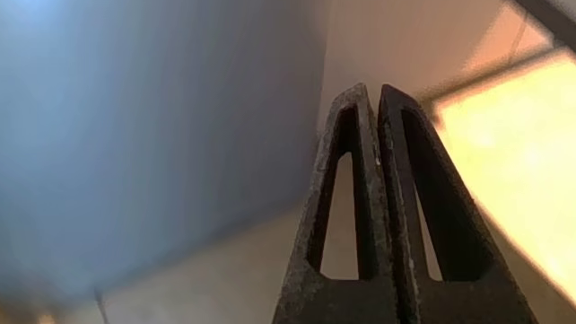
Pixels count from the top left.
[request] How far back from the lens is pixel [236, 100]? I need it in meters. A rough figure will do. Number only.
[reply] 0.92
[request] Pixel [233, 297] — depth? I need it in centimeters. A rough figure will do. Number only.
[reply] 115
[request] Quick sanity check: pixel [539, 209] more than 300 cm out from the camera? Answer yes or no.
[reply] No.
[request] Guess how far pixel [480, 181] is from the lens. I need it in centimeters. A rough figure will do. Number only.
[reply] 133
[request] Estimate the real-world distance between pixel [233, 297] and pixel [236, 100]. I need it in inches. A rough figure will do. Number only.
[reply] 17
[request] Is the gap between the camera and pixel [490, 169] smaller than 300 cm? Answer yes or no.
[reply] Yes.
